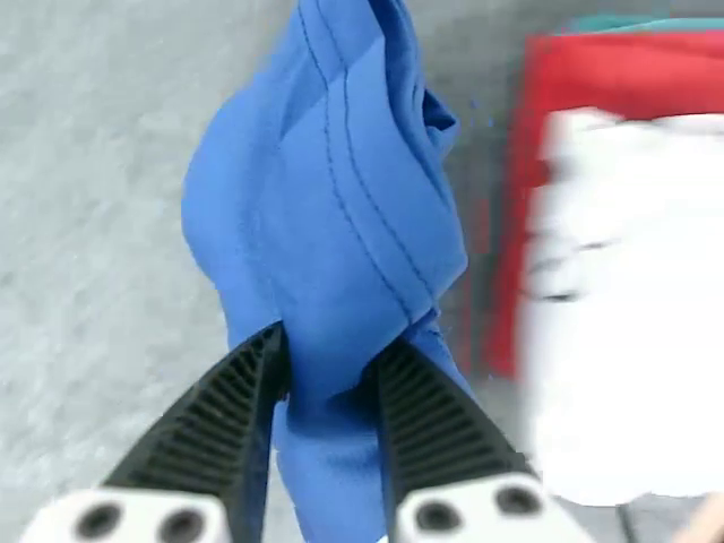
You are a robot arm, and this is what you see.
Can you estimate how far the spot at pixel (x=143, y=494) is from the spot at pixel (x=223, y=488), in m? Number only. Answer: 0.012
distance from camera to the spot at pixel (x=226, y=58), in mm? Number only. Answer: 249
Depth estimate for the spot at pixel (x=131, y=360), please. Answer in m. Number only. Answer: 0.292
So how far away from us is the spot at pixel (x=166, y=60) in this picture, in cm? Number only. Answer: 25.4
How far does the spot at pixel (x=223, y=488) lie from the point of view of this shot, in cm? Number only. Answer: 8.1
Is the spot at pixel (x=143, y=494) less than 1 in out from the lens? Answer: No.
